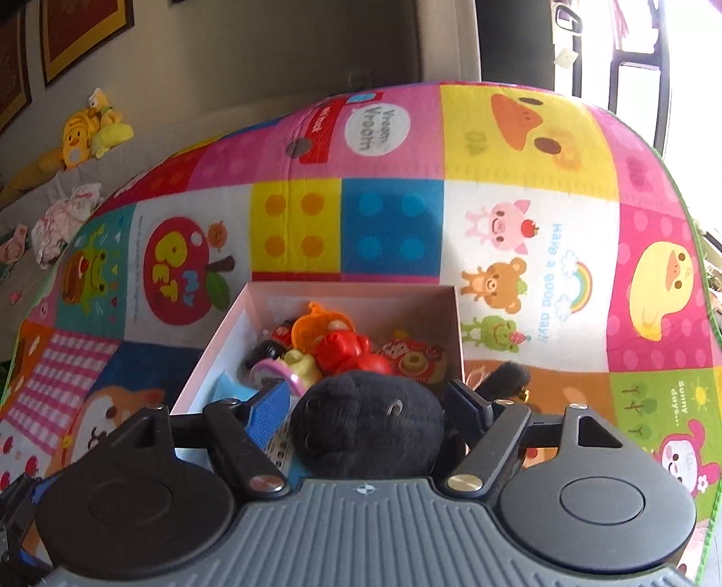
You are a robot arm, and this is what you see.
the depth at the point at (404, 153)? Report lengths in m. The depth is 0.312 meters.
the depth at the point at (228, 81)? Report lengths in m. The depth is 0.930 meters.
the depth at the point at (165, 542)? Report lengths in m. The depth is 0.036 meters.
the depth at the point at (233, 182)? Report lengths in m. The depth is 0.341 meters.
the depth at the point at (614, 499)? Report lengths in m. The depth is 0.042 meters.
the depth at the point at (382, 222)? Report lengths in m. The depth is 0.321 meters.
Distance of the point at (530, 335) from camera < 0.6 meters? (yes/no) yes
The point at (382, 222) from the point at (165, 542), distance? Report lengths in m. Straight line: 0.312 meters.
